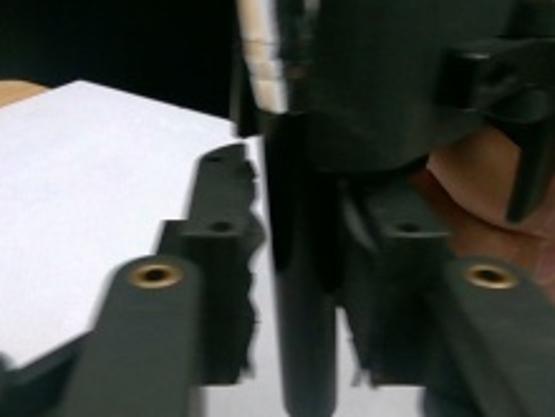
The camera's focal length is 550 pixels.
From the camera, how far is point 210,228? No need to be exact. That's 85 mm.
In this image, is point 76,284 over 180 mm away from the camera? yes
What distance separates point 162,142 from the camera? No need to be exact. I'd say 487 mm.
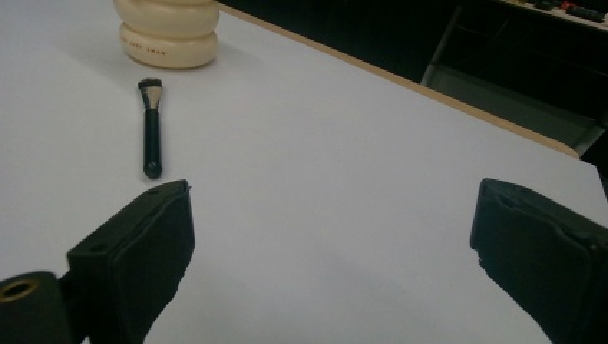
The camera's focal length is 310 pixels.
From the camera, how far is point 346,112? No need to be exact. That's 339 mm.
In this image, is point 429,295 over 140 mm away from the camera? yes
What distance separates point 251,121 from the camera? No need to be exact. I'd say 287 mm.
